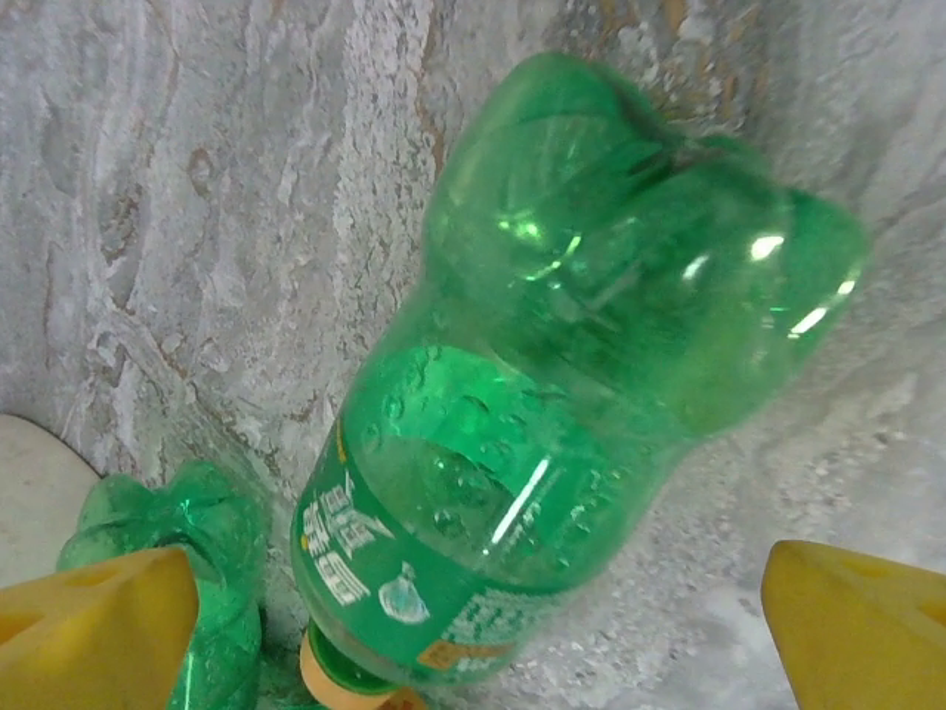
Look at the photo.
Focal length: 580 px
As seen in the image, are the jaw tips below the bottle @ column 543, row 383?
Yes.
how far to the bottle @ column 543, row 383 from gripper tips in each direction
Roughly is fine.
About 9 mm to the right, 33 mm up and 3 mm forward.
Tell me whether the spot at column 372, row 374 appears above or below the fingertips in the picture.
The spot at column 372, row 374 appears above the fingertips in the picture.
